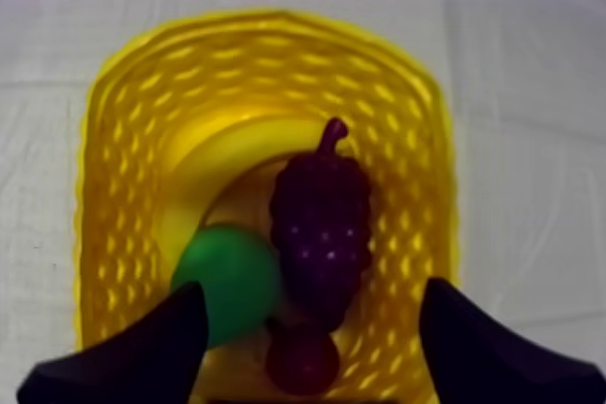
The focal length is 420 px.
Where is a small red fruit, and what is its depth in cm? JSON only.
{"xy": [302, 364], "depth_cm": 23.5}
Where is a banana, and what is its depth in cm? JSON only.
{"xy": [242, 155], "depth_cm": 24.6}
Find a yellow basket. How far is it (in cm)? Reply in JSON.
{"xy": [120, 161], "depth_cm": 19.7}
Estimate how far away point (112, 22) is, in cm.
26.8
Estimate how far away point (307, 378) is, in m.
0.235
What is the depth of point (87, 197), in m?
0.158
